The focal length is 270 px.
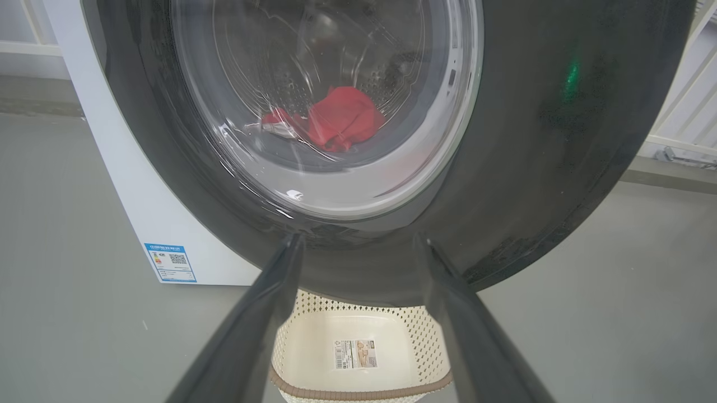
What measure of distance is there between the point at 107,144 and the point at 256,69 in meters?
0.233

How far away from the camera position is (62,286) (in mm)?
541

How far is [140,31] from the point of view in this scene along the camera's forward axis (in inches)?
10.65

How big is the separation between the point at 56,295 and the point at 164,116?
51.3cm

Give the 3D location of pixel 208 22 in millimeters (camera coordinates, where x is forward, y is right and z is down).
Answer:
(317, -182, -238)

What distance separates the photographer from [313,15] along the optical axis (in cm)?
36.5

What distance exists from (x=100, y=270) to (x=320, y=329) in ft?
1.663

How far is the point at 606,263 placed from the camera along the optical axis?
0.888m

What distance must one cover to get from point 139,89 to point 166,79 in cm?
3.1

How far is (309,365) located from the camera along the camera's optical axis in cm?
50.9

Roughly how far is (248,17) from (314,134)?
18.2 centimetres

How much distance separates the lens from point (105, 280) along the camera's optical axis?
0.568 meters

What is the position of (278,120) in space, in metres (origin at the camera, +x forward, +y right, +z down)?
(0.439, -0.130, -0.159)

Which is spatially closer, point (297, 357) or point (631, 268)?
point (297, 357)

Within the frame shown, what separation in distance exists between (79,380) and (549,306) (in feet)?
3.304

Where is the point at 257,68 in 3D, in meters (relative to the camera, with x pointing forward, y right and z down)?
(0.387, -0.147, -0.218)

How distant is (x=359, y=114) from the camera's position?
0.452m

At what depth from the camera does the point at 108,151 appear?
0.372 meters

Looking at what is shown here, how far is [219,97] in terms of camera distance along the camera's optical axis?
36.8 cm

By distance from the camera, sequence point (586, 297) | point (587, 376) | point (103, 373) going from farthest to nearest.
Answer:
1. point (586, 297)
2. point (587, 376)
3. point (103, 373)

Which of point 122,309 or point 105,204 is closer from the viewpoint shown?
point 122,309

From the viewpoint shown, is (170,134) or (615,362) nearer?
(170,134)

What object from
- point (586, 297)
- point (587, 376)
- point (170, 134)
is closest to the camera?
point (170, 134)
